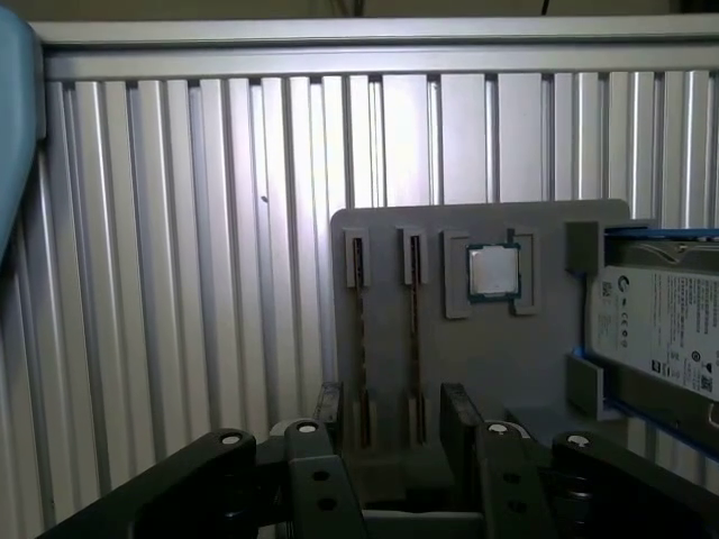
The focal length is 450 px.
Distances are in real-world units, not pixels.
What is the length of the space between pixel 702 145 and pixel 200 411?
15.73 inches

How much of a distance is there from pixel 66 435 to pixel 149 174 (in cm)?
18.9

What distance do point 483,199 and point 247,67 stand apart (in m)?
0.179

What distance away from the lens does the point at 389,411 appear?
30.6 centimetres

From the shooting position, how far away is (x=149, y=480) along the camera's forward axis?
87 millimetres

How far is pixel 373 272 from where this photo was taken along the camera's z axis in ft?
0.971

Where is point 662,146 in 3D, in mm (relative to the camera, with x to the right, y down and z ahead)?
(212, -90, 309)

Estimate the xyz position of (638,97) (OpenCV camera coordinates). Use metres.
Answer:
(0.193, -0.123, 0.304)

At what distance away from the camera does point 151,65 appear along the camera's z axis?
28.5 centimetres

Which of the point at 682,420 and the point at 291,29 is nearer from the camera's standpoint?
the point at 682,420

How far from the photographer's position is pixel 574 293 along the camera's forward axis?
1.005ft

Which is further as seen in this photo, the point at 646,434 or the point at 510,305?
the point at 646,434

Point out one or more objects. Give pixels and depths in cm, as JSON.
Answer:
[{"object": "processor chip", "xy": [495, 272], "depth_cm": 29.1}, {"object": "grey fixture", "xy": [495, 371], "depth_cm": 30.8}]

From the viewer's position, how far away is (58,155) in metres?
0.287

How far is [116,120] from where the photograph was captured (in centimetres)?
28.7

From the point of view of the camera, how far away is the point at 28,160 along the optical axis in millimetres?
264

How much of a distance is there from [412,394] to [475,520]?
224mm
